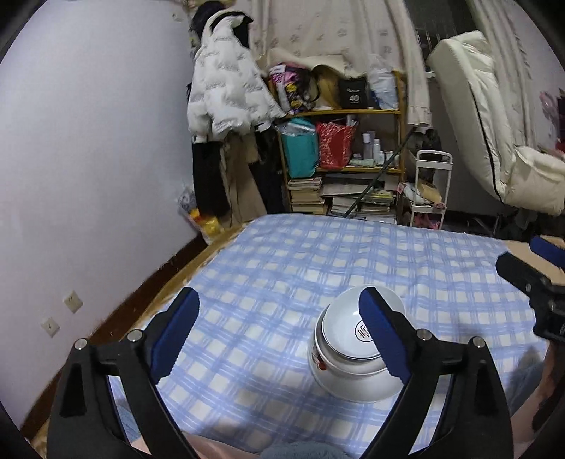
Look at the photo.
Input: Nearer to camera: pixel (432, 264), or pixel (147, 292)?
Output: pixel (432, 264)
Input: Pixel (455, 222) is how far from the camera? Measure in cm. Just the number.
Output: 121.4
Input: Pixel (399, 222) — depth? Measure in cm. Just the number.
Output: 116.5
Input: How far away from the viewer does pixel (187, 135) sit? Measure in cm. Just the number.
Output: 124.0
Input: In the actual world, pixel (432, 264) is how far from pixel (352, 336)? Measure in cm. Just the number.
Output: 29.6
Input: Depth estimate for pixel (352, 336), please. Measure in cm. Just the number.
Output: 28.2
